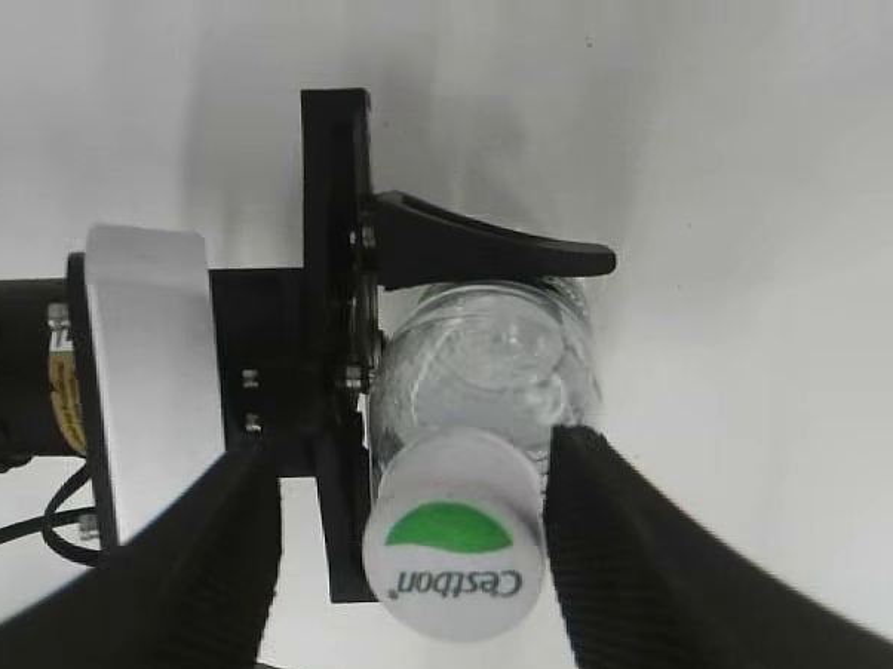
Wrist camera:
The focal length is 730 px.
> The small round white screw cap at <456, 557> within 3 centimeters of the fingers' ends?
yes
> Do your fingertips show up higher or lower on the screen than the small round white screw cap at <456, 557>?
higher
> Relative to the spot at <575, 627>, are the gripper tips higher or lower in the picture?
higher
